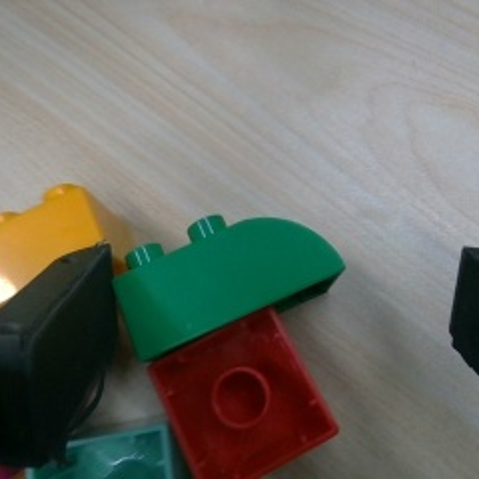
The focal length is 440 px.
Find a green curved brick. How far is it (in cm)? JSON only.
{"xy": [258, 264], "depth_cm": 9.6}
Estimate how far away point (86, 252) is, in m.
0.08
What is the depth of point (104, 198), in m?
0.14
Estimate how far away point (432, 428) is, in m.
0.11
